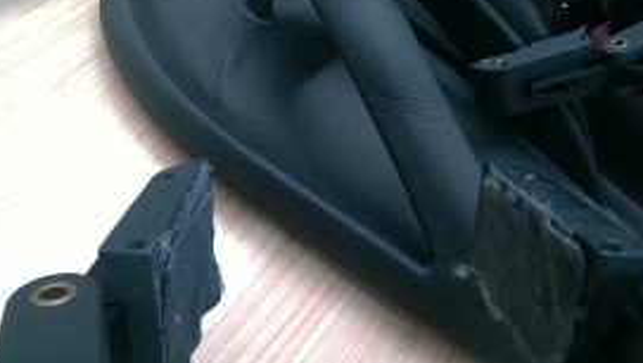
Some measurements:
Of pixel (615, 3) and pixel (22, 354), which lies nearer to the camera?
Answer: pixel (22, 354)
From the camera's viewpoint, is pixel (406, 93) closer in than pixel (157, 347)? Write 1 for yes and 0 for no.
Answer: 0
Guess how far pixel (338, 65) is from the lens. [inches] A rough figure will do.
Answer: 8
From pixel (492, 126), how far is pixel (157, 347), in inches? A rough figure will do.
Answer: 7
How far back from the lens is pixel (492, 126), in inches? A rough figure will do.
Answer: 9
